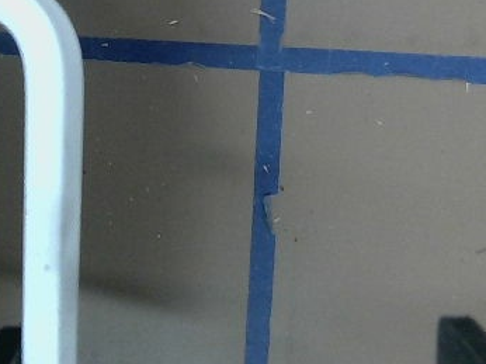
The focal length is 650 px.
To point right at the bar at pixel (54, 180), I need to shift 0.038 m to the left and 0.046 m up.
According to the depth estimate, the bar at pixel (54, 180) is 0.126 m from the camera.
